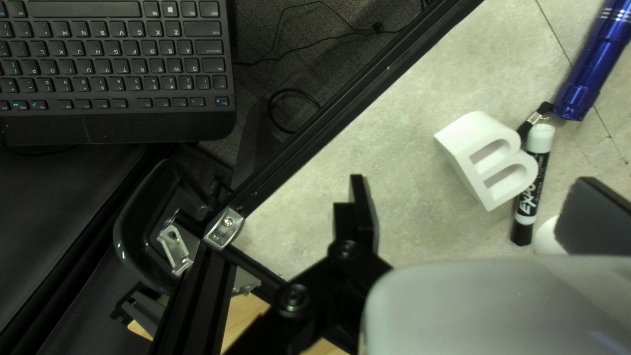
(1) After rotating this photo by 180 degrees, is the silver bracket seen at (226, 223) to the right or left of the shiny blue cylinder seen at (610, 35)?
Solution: Right
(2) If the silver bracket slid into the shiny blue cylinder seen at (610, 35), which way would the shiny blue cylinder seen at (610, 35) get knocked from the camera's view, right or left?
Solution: Right
